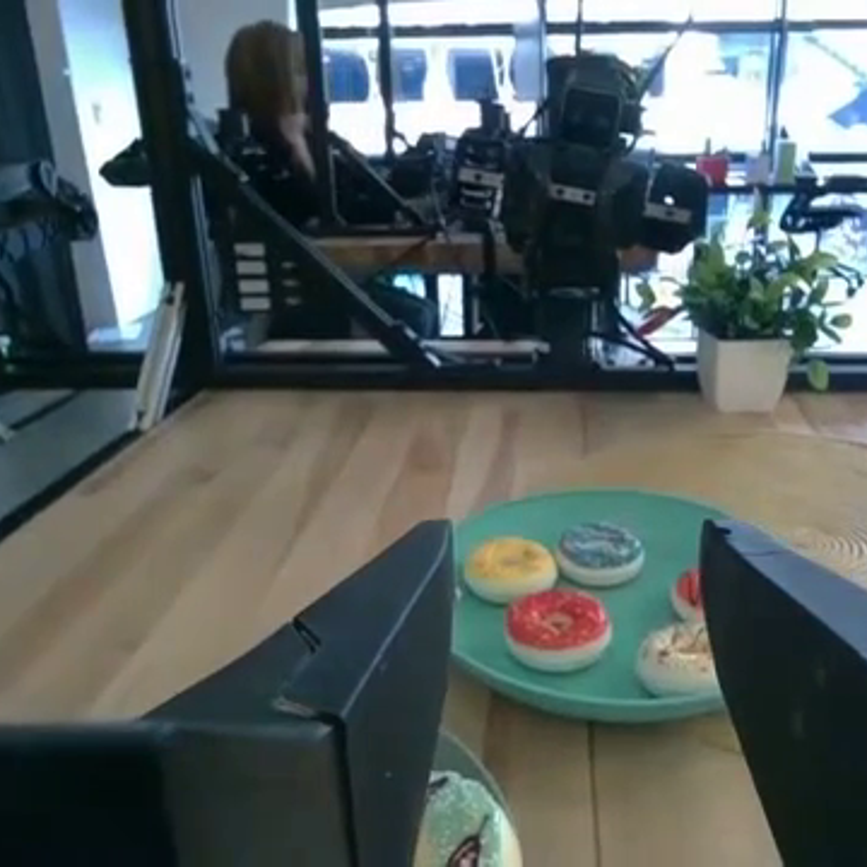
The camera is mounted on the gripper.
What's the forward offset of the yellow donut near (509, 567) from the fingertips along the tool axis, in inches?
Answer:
11
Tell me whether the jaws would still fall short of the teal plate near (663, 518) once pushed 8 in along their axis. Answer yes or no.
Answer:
yes
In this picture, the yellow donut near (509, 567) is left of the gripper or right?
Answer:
left
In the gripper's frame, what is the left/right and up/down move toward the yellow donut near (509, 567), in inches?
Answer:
left by 1 and down by 6
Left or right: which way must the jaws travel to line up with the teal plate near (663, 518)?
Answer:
right
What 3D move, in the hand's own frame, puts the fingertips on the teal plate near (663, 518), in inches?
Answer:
right by 3, down by 6 and forward by 13
